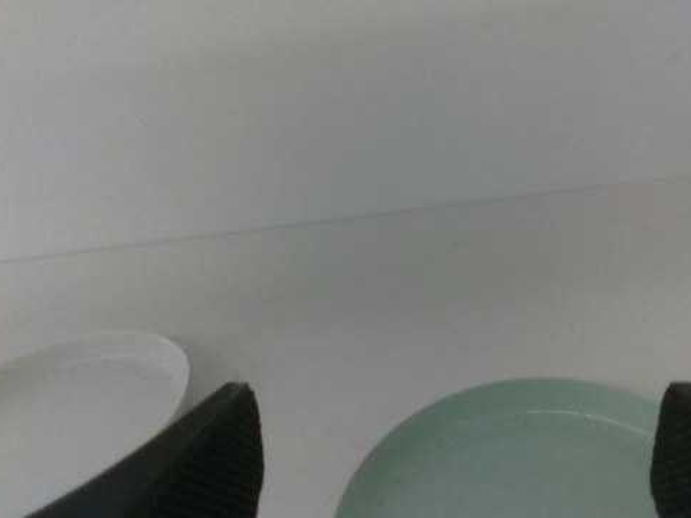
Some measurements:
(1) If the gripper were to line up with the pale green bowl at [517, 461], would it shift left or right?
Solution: Right
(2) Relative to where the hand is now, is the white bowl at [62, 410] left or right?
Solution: Left
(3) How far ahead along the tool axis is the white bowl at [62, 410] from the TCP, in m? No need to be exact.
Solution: About 0.27m
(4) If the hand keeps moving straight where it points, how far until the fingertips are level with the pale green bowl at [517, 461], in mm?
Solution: About 178mm
